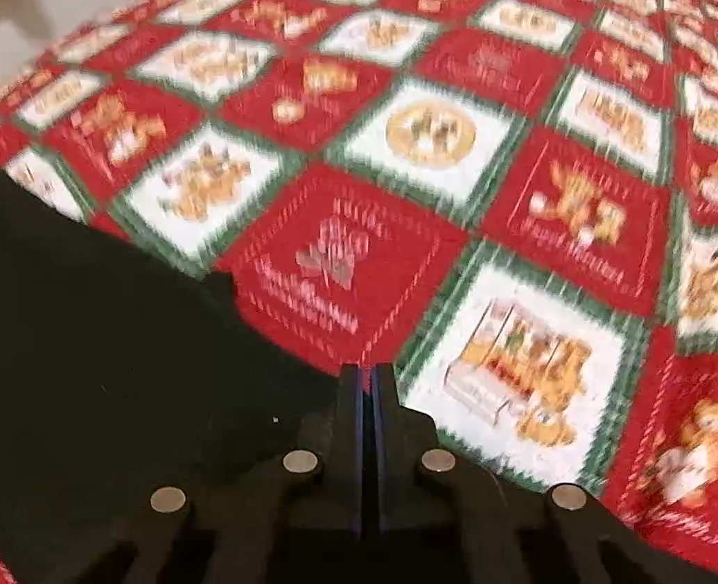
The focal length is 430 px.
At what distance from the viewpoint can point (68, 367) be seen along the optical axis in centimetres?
16.1

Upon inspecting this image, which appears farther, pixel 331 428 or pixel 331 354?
pixel 331 354

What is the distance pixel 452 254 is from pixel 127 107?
268 mm

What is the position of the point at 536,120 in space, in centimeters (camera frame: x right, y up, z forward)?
(10.6, 10.1, 22.3)

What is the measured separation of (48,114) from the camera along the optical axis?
28.4 cm

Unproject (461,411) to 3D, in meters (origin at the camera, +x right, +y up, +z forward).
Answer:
(0.037, -0.044, 0.148)

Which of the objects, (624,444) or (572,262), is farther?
(572,262)

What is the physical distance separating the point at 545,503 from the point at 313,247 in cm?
14.6

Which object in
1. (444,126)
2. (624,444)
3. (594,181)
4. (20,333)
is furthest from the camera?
(444,126)

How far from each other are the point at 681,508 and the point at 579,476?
48 millimetres

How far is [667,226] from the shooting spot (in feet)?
0.596

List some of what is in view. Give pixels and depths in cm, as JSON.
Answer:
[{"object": "bedspread", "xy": [529, 175], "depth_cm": 20.3}]

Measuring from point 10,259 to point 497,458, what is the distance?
268 mm

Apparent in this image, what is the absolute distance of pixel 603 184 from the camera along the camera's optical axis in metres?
0.198

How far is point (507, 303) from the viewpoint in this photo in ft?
0.553

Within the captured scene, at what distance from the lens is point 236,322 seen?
0.562 feet

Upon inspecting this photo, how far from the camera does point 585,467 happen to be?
5.16 inches

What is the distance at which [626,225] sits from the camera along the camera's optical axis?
0.607 feet
